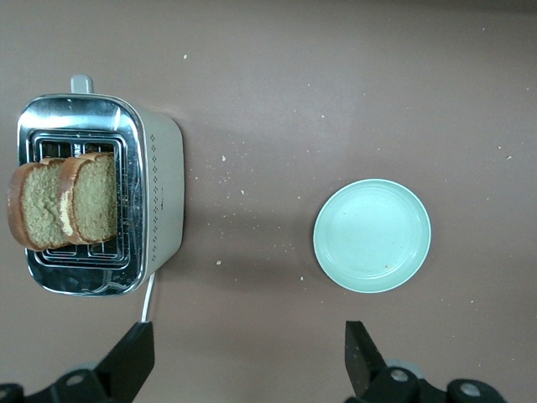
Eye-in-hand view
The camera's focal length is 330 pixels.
To approach the toaster, should a gripper at the image's centre head right or left in the picture?
Answer:
left
If a marble started at the toaster and rolled straight toward the left edge of the photo, would it cross the photo's centre line?
Answer:
no
